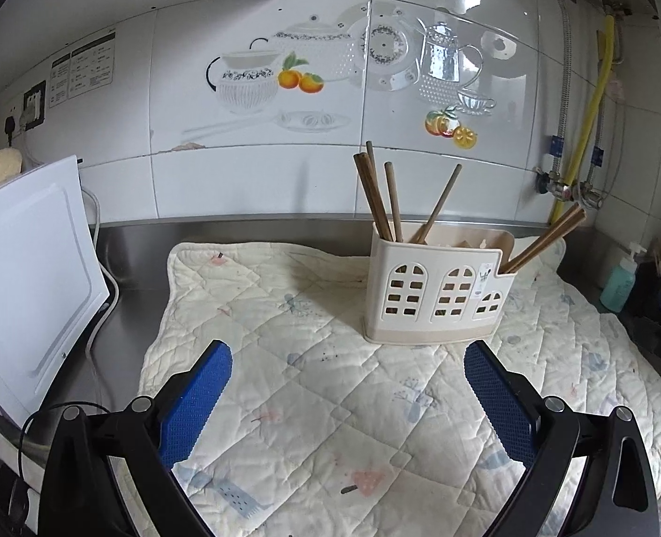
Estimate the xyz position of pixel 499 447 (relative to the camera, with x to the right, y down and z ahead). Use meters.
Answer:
(0.168, 0.185, 0.215)

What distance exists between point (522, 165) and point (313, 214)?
407mm

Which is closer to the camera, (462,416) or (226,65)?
(462,416)

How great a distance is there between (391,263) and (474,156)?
0.932 ft

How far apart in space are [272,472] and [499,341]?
1.113 ft

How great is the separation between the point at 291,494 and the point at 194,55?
0.54 meters

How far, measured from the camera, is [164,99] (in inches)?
12.84

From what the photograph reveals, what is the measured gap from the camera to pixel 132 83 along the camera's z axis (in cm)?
29.9

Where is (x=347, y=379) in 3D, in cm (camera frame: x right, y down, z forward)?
(1.8, 12.4, 30.7)

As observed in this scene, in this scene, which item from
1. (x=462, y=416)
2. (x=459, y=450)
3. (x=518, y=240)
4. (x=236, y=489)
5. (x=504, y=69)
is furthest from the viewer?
(x=518, y=240)

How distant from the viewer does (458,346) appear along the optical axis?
0.35m

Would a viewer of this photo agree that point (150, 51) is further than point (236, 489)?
Yes

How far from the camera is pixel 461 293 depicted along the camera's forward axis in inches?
12.60

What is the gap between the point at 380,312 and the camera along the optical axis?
1.118 feet

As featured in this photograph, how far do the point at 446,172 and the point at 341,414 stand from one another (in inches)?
15.55

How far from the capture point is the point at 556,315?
39.6 centimetres

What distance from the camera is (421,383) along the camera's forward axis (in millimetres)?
299

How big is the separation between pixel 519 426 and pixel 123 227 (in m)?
0.55

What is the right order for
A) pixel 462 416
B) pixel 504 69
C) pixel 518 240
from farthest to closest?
pixel 518 240 > pixel 504 69 > pixel 462 416

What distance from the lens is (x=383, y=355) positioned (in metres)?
0.34

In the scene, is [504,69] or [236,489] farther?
[504,69]

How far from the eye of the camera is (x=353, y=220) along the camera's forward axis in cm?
43.7

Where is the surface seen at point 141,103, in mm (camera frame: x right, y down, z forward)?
(-296, -249, 321)
